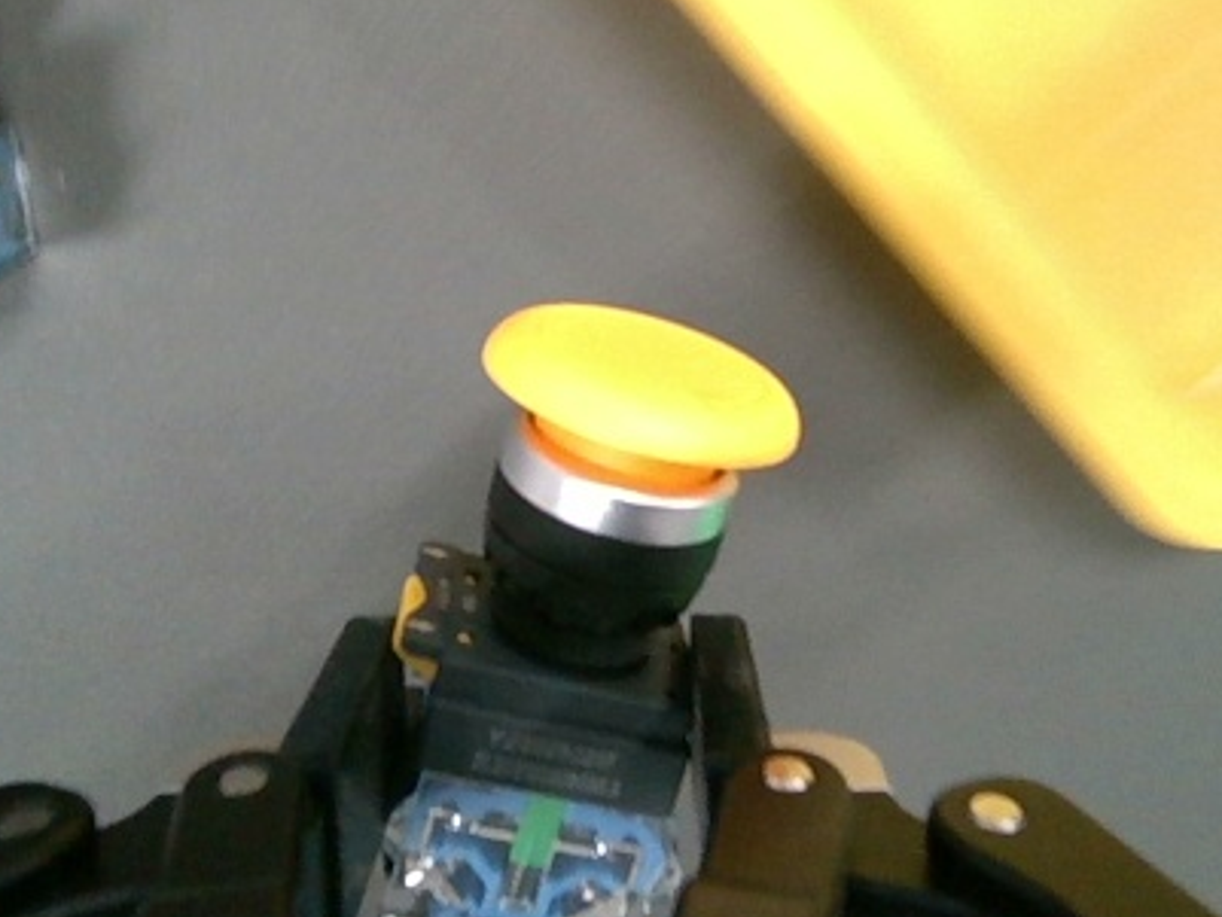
The length of the yellow button at x=632, y=394 is what?
Options: 4 centimeters | 2 centimeters
4 centimeters
